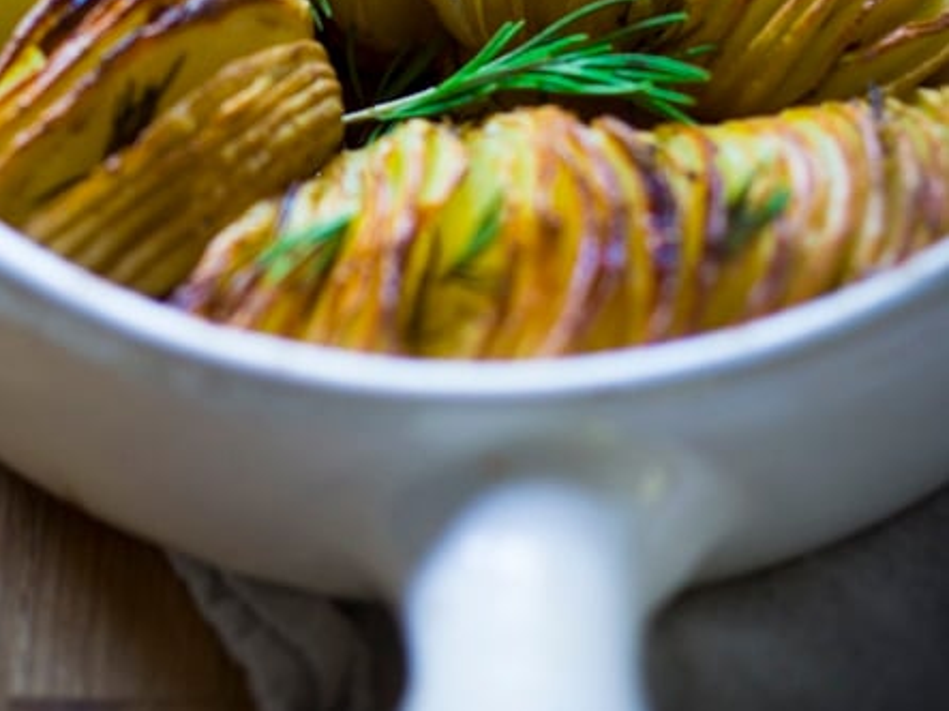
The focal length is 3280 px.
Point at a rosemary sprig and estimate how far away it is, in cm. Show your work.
Pixel: (560, 71)
Endpoints: (345, 118), (697, 63)
Apparent span = √((697 - 345)² + (118 - 63)²) = 356 px
Physical span ≈ 5.6 cm
Depth = focal length × physical span / apparent span = 3280 × 5.6 / 356 = 51.6 cm
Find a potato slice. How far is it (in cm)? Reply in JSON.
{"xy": [106, 71], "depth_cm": 49.2}
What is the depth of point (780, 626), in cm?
50.3
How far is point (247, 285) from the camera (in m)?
0.483
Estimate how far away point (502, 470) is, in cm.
45.5
